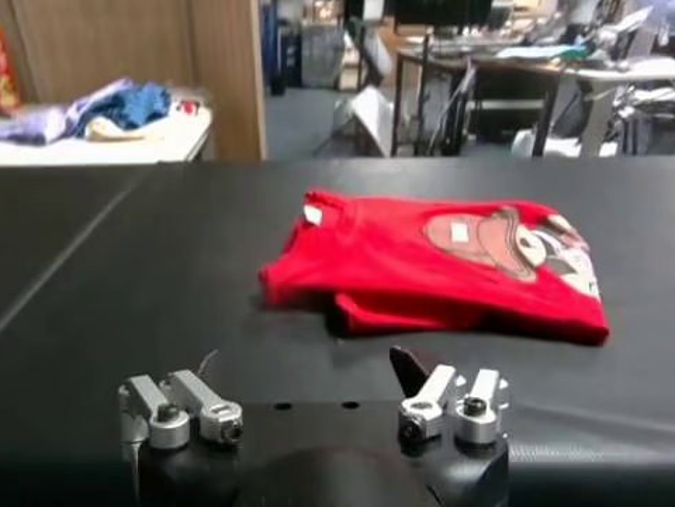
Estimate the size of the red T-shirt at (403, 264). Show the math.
Physical size ≈ 26.6 cm
Endpoints: (279, 259), (594, 274)
Size in the image = sqrt((594 - 279)^2 + (274 - 259)^2) = 315 px
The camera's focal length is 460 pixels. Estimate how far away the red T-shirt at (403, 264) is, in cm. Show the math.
Distance from the camera = focal length * physical size / size in the image = 460 * 26.6 / 315 = 38.8 cm
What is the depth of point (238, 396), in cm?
30.4
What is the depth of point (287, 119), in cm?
461.7
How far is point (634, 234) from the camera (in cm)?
50.7
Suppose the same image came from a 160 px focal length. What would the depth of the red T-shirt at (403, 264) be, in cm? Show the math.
Distance from the camera = focal length * physical size / size in the image = 160 * 26.6 / 315 = 13.5 cm
